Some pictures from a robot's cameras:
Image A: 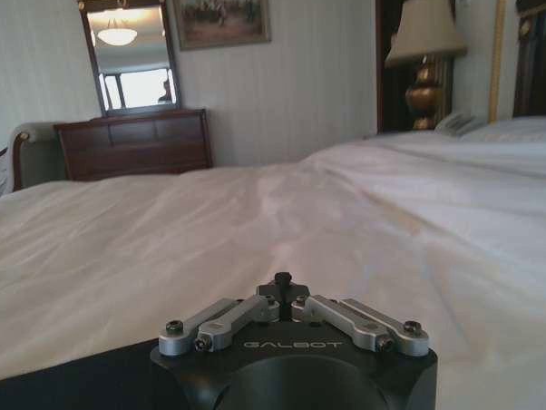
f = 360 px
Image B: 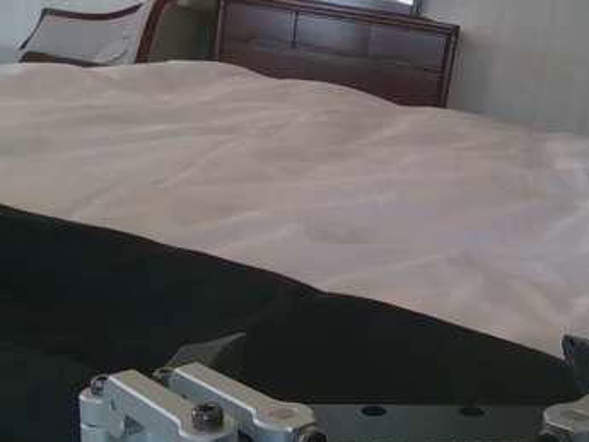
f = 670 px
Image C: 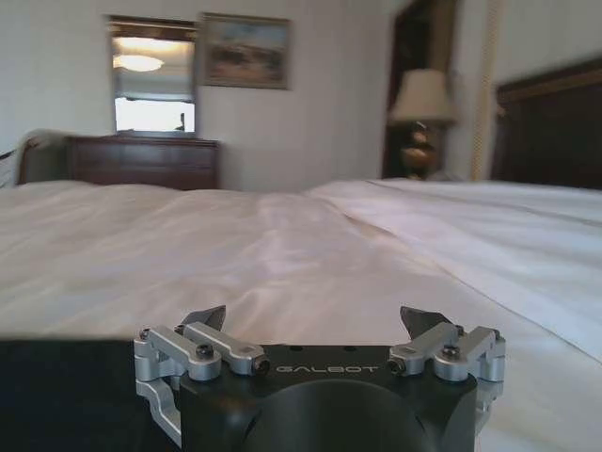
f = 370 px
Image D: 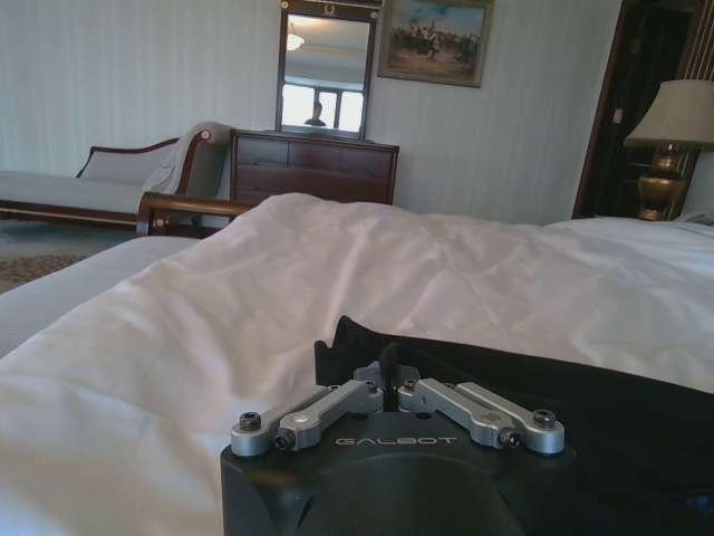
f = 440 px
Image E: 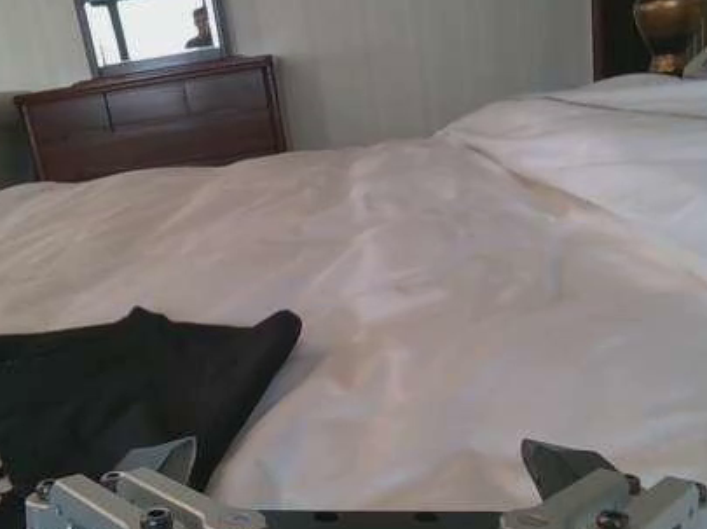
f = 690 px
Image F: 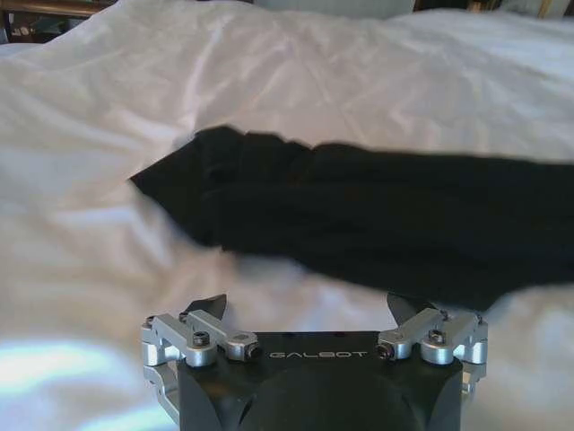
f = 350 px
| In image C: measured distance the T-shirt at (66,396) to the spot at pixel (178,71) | 353 cm. |
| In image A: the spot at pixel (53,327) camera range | 38 cm. |
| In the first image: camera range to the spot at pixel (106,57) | 301 cm. |
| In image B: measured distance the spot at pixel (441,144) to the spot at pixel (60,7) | 352 cm. |
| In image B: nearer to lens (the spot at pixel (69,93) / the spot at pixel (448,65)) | The spot at pixel (69,93). |
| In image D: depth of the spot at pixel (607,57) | 338 cm. |
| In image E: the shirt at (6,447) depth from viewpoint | 40 cm. |
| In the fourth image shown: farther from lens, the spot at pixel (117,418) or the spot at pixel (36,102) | The spot at pixel (36,102). |
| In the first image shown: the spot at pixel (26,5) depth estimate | 287 cm. |
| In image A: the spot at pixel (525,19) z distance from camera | 155 cm. |
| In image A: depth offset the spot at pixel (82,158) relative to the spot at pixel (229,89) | -47 cm. |
